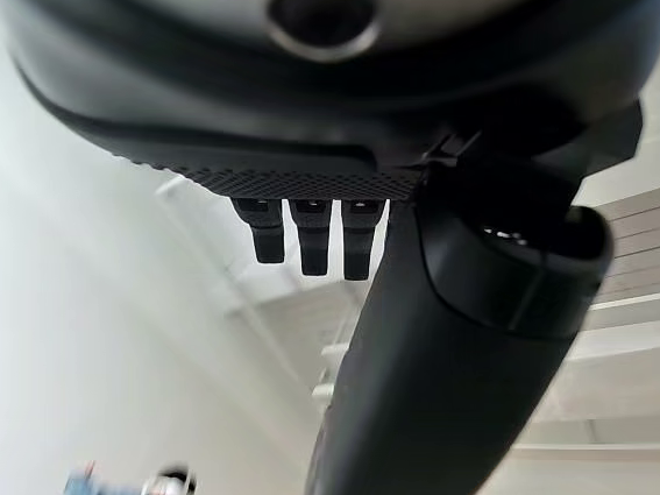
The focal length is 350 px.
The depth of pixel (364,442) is 77 millimeters.
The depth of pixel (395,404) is 71 millimeters.
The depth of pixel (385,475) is 81 millimeters.
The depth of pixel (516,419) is 69 millimeters.
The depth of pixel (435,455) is 76 millimeters.
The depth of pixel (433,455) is 76 millimeters.
